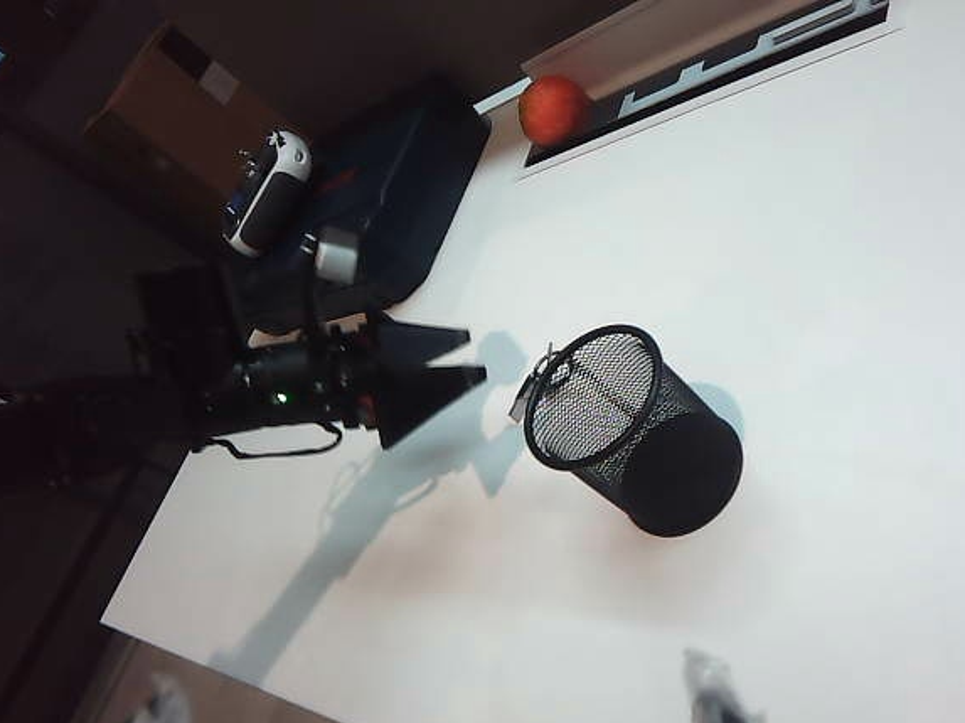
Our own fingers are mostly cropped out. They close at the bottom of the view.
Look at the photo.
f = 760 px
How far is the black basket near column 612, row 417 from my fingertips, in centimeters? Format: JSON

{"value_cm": 37.2}

